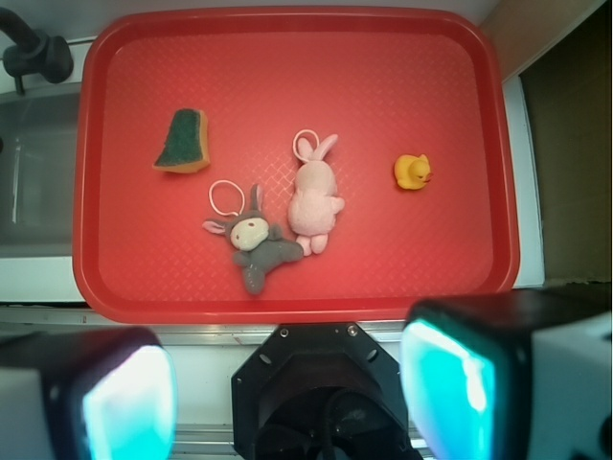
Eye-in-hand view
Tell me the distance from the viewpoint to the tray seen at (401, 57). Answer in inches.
The camera is 12.0 inches from the tray seen at (401, 57).
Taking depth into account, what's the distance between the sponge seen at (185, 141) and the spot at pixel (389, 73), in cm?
That's roughly 20.7 centimetres.
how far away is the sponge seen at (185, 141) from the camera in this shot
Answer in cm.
Looks like 26.6 centimetres.
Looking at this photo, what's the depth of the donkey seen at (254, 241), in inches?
Looks like 10.7 inches.
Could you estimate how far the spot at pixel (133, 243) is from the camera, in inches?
Maybe 11.3 inches.
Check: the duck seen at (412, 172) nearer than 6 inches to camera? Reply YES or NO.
NO
